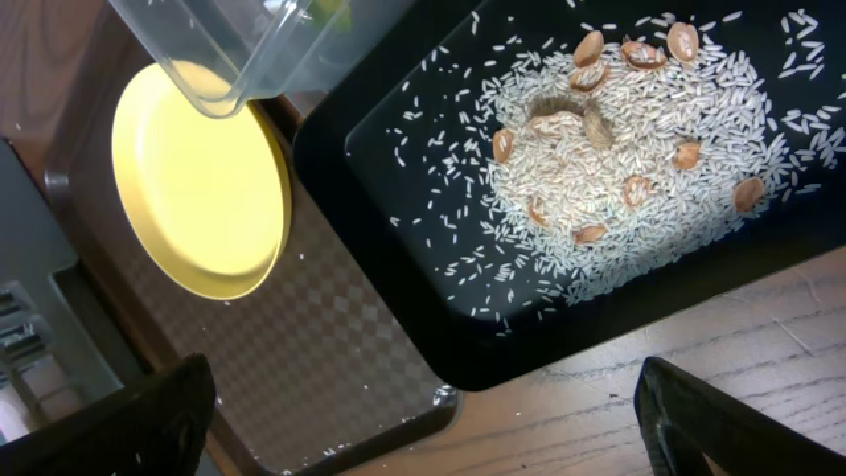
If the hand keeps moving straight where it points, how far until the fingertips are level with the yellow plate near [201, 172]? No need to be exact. about 26 cm
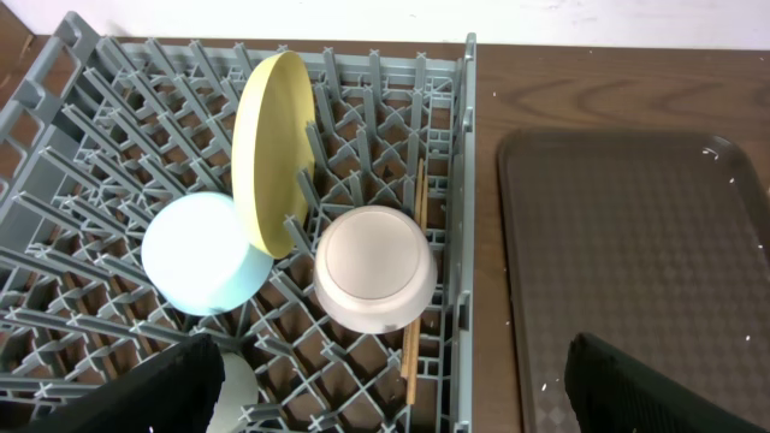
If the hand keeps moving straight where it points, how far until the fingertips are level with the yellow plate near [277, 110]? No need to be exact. about 28 cm
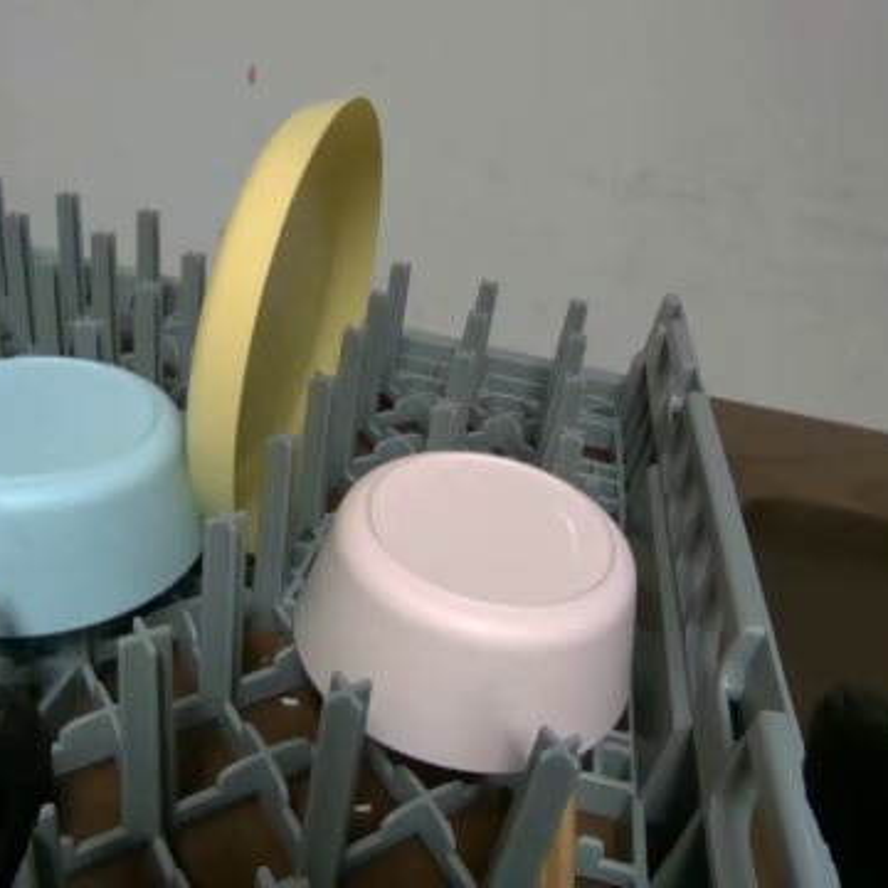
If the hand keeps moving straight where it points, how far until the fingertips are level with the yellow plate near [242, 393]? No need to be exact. about 17 cm
